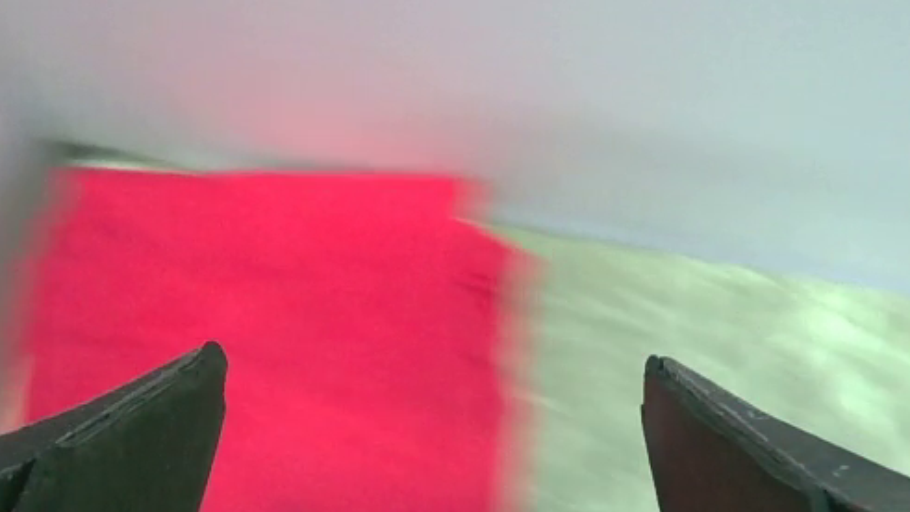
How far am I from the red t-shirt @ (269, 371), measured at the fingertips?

25.6 cm

